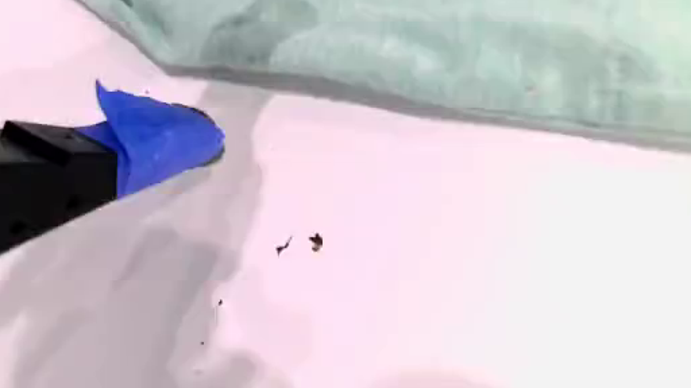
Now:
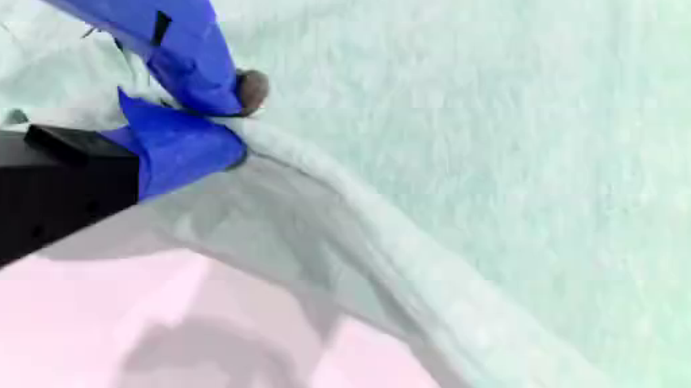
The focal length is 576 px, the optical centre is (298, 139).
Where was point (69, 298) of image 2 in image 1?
[32, 52]
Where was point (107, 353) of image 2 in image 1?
[70, 101]
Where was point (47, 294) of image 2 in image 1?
[6, 48]
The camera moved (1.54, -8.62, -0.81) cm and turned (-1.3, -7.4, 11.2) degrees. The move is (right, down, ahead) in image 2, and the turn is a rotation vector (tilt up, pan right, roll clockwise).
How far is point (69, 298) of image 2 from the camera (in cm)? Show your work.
In image 1: (32, 52)
Lens distortion: too large to triangulate
Depth ≈ 21.7 cm
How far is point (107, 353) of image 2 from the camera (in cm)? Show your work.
In image 1: (70, 101)
Lens distortion: too large to triangulate
Depth ≈ 20.1 cm
